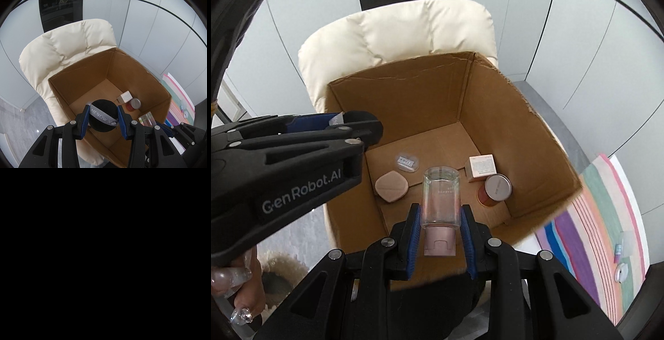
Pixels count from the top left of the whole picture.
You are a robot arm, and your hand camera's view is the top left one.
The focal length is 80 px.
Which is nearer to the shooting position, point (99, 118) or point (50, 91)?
point (99, 118)

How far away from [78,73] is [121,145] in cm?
30.8

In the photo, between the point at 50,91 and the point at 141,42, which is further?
the point at 141,42

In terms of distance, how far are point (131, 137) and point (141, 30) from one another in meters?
1.262

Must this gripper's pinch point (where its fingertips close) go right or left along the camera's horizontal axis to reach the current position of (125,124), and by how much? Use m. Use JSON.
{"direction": "right", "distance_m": 0.025}

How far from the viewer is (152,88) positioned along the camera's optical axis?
260 mm

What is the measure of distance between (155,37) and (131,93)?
972 mm

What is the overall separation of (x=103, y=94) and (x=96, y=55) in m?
0.216

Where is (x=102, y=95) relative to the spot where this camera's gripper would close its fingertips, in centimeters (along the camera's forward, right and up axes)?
(27.9, 0.1, -0.5)

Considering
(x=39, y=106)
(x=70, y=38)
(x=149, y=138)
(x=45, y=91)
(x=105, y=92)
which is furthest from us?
(x=39, y=106)

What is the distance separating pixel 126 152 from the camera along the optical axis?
17.4 centimetres

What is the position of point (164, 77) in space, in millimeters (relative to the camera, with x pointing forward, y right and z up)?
(486, 479, 77)

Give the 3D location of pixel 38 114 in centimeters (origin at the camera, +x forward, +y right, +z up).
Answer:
(66.9, -76.3, -32.1)

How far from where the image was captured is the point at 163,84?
44.7cm

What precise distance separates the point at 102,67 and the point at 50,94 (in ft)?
0.816

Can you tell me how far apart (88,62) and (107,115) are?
0.659 ft

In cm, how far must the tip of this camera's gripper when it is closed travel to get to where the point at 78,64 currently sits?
16.0

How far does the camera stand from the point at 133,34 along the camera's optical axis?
3.155 ft

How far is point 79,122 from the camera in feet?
0.260

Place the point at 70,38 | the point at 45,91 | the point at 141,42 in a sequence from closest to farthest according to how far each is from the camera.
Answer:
the point at 45,91 → the point at 70,38 → the point at 141,42

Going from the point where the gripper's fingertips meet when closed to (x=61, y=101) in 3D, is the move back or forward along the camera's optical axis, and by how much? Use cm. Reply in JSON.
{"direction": "forward", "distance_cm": 6.2}

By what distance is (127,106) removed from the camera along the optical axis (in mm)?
375

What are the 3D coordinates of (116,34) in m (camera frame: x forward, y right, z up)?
(1.035, 0.215, 0.824)

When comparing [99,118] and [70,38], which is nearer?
[99,118]

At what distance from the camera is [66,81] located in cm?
23.8

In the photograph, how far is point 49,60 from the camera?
258 mm

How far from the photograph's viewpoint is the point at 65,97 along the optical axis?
29.5 centimetres
